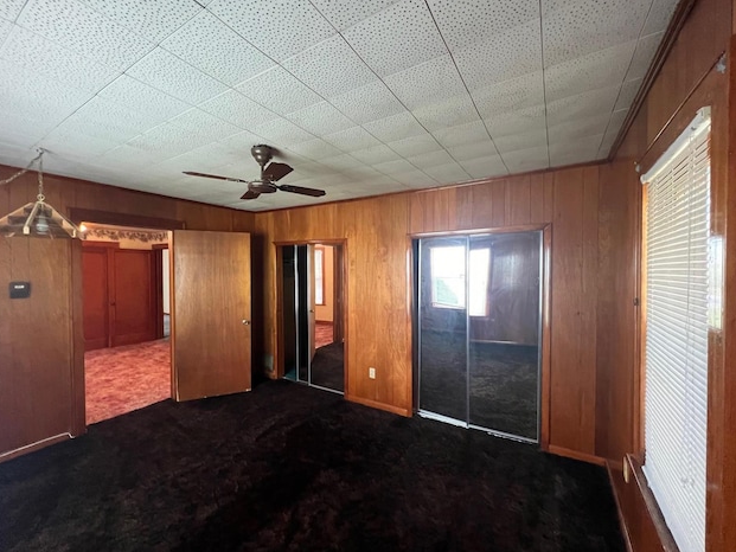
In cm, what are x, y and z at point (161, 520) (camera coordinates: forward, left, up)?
(196, 131, -156)

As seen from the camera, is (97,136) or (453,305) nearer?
(97,136)

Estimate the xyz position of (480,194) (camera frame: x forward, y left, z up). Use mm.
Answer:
(2960, -1098, 789)

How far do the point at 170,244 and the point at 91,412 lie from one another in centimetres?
205

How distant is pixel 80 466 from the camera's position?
2516 millimetres

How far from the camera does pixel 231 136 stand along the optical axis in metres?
2.04

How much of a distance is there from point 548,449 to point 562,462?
0.15 m

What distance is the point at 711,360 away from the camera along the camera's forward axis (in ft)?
2.72

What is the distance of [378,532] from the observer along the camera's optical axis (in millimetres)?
1852

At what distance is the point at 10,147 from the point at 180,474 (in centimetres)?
272

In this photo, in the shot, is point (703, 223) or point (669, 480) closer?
point (703, 223)

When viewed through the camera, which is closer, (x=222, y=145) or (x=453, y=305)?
(x=222, y=145)

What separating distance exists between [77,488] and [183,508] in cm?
91

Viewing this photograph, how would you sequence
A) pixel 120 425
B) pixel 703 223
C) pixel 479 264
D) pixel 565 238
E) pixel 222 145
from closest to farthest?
1. pixel 703 223
2. pixel 222 145
3. pixel 565 238
4. pixel 120 425
5. pixel 479 264

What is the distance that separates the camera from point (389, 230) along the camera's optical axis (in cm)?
350

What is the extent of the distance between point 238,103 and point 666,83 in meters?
1.93

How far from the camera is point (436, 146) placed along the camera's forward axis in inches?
86.4

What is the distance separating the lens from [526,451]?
2658mm

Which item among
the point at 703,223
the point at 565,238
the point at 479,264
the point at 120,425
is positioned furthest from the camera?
the point at 479,264

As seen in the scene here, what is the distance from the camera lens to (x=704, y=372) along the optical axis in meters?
0.91

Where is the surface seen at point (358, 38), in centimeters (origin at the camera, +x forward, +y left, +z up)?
(116, 3, 90)

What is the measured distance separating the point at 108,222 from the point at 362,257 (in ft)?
8.93

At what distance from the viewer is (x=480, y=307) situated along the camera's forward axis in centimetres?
532
